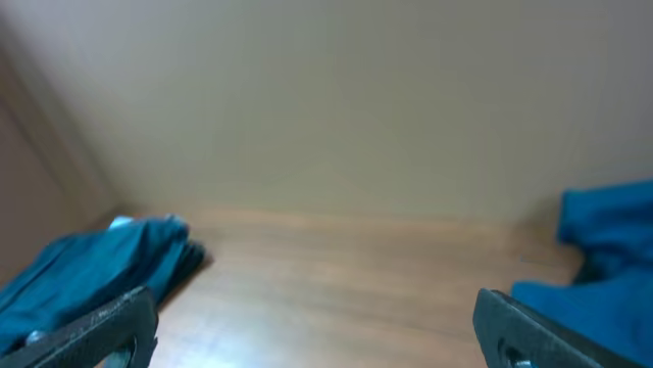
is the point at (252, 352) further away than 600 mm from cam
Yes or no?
No
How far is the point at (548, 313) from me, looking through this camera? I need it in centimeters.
37.5 cm
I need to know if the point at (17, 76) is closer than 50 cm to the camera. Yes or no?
No
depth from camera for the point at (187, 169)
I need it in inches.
31.4 in
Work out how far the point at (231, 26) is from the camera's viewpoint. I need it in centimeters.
53.9 cm
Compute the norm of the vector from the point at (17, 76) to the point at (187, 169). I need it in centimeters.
46.6 cm
